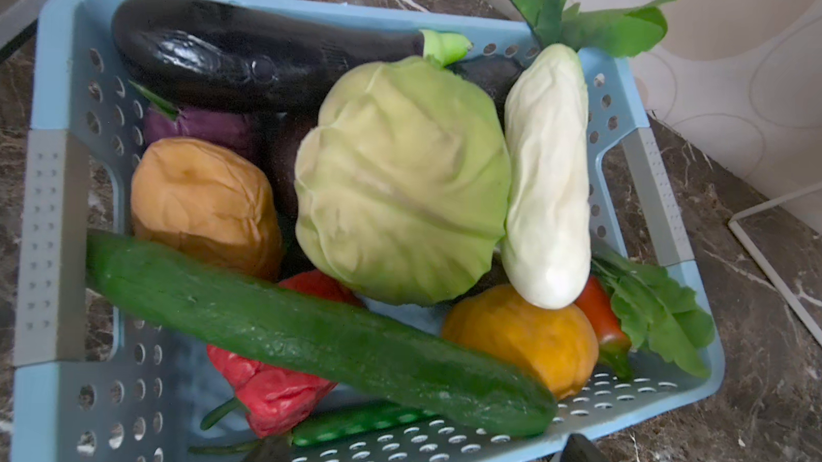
how long is the thing, the cucumber
A: 0.192 metres
B: 0.329 metres
C: 0.564 metres
D: 0.965 metres
A

In this picture, how far from the camera is the cucumber?
A: 0.208 metres
B: 0.076 metres
C: 0.344 metres
D: 0.126 metres
D

please estimate depth for the blue basket
A: 0.120 metres
B: 0.226 metres
A

